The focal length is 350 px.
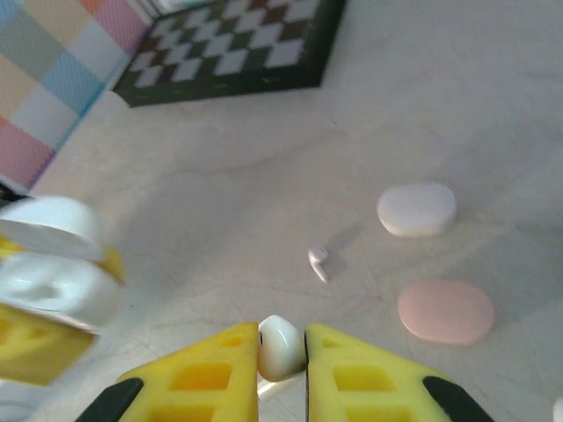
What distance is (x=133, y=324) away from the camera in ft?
1.213

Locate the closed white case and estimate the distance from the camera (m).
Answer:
[416,207], 0.272 m

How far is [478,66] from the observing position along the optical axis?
1.114ft

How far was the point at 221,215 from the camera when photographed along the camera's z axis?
390mm

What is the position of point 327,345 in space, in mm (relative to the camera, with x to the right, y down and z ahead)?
(11, 30, 79)

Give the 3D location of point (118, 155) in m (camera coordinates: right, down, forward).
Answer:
(-0.249, -0.089, 0.539)

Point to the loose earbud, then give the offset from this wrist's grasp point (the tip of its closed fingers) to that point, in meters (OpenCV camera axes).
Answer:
[318, 263], offset (0.036, 0.011, 0.218)

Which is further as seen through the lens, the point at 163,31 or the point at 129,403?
the point at 163,31

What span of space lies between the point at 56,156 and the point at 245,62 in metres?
0.476

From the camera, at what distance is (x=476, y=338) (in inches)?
8.61

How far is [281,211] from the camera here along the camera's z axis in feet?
1.172

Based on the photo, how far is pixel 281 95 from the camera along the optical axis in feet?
1.451

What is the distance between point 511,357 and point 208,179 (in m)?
0.341

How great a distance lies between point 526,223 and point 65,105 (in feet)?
2.525

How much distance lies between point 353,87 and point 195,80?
0.711 feet

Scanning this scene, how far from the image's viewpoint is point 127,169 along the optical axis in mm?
511

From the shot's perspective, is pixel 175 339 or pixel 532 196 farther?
pixel 175 339

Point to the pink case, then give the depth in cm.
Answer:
(444, 311), 23.1 cm

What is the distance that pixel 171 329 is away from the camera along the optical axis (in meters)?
0.347

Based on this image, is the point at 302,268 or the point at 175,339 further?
the point at 175,339

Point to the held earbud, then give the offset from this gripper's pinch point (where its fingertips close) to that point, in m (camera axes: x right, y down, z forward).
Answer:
[281,348], offset (0.000, -0.001, -0.006)
